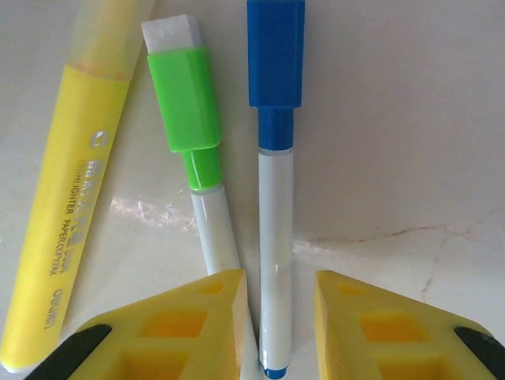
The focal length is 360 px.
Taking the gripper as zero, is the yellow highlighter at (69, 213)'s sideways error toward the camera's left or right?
left
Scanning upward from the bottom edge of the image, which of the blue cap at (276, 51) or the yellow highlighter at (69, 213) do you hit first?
the yellow highlighter
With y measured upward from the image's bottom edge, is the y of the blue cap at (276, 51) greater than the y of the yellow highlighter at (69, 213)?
yes
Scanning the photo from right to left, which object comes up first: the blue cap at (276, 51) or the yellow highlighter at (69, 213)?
the blue cap
